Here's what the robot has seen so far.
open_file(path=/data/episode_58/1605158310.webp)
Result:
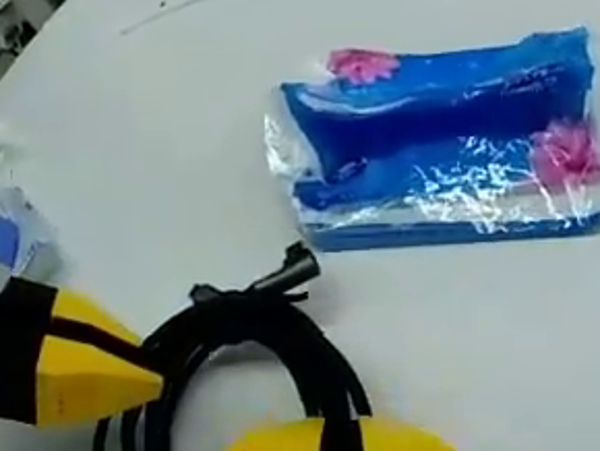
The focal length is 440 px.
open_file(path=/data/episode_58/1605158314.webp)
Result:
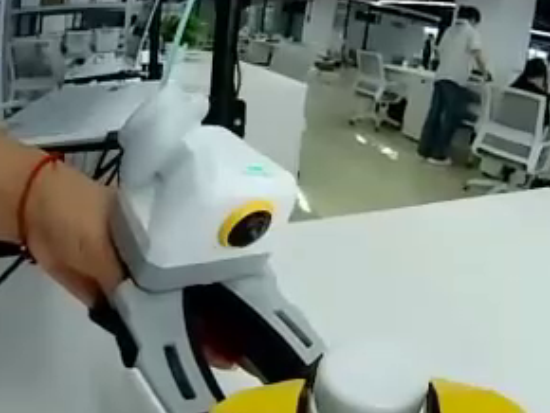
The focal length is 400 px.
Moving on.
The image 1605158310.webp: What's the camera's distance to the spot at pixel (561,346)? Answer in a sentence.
That's 11.7 centimeters.

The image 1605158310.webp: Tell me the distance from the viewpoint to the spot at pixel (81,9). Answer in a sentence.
The spot at pixel (81,9) sits about 66.3 centimeters away.

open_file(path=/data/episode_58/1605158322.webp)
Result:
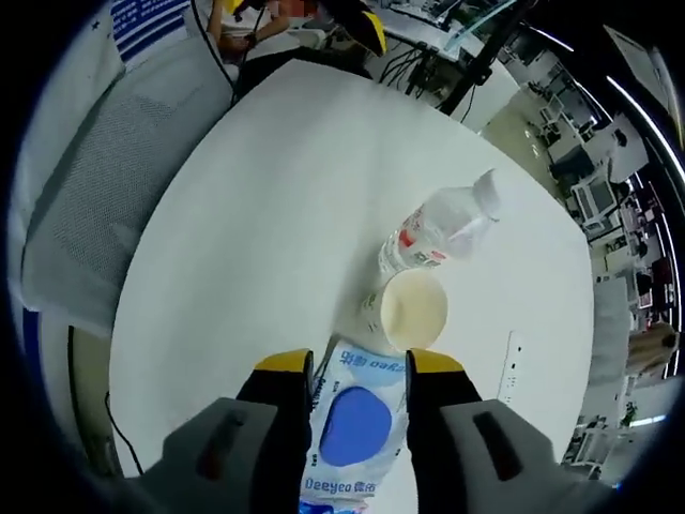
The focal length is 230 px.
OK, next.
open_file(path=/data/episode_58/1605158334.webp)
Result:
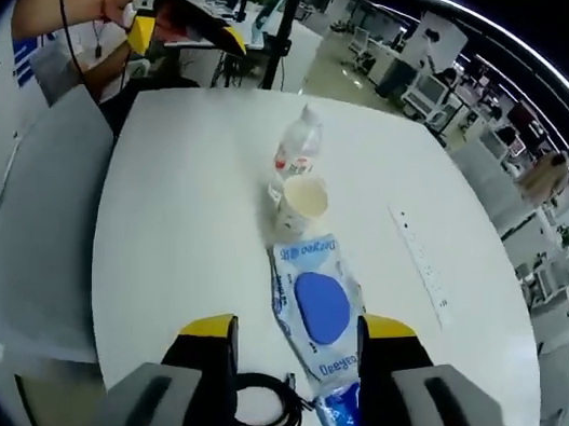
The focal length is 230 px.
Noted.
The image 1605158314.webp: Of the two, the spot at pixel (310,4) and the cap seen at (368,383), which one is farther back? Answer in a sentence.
The spot at pixel (310,4) is the more distant one.

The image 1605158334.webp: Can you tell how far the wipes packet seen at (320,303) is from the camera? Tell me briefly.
Roughly 29.6 centimeters from the viewpoint.

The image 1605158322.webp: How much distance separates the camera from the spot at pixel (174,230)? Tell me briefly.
Approximately 21.3 centimeters.

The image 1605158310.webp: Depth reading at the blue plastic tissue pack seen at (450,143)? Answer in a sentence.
That's 16.2 centimeters.

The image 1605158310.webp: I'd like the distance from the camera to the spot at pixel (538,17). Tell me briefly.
Maybe 19.7 centimeters.

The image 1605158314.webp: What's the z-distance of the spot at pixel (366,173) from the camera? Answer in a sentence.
It's roughly 312.9 centimeters from the lens.

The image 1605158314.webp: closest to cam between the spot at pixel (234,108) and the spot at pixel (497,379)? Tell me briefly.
The spot at pixel (497,379), I think.

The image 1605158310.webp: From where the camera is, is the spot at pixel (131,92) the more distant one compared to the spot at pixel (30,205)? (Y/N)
Y.

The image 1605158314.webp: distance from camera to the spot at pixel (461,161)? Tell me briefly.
Somewhere near 355.8 centimeters.

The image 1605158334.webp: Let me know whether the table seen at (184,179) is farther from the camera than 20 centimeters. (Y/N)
Y.

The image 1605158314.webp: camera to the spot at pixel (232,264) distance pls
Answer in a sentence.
I'd estimate 18.0 centimeters.

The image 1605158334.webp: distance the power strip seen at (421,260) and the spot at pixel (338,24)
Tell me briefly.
580.4 centimeters or so.

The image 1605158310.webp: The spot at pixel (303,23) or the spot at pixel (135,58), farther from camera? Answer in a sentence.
I think the spot at pixel (135,58).

